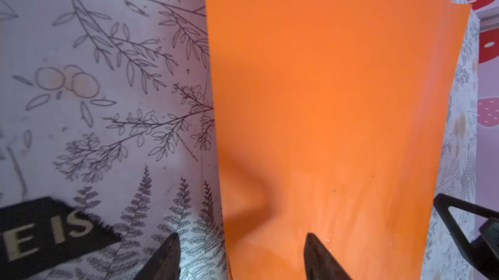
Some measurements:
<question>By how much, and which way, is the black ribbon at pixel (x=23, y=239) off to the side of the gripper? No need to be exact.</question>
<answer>Left: 8 cm</answer>
